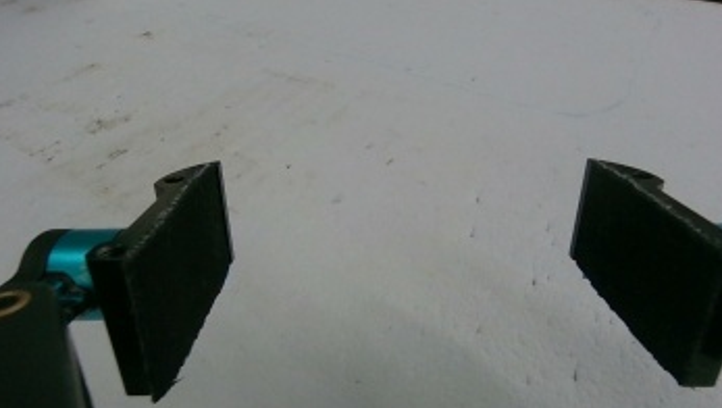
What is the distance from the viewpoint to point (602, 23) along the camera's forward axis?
30.2 centimetres

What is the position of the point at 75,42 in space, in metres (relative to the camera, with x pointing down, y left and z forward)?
(-0.110, 0.194, 0.310)

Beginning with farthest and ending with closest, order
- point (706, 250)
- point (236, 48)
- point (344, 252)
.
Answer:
point (236, 48) > point (344, 252) > point (706, 250)

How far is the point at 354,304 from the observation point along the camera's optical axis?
5.82 inches

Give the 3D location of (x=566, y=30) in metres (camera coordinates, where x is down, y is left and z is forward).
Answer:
(-0.114, -0.136, 0.297)

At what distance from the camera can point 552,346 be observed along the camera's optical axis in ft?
0.440

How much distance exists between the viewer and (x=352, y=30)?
30.7cm

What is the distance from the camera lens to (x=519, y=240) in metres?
0.165

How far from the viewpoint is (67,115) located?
9.46 inches

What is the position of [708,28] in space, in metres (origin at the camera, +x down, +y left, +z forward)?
(-0.115, -0.227, 0.293)

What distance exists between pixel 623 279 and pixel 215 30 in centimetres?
30.7

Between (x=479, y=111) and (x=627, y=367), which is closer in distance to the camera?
(x=627, y=367)

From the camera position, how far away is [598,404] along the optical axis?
0.121m

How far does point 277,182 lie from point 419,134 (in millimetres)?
71

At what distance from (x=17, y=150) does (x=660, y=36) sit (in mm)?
370

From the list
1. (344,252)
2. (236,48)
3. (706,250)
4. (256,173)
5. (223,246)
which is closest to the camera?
(706,250)

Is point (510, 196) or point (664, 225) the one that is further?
point (510, 196)

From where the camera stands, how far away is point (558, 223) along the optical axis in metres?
0.170

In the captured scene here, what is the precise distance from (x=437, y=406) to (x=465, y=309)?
0.110 feet

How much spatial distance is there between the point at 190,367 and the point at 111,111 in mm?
167

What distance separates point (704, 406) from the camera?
0.393ft

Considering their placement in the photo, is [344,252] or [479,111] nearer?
[344,252]

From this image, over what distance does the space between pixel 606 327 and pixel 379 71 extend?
18.2 cm
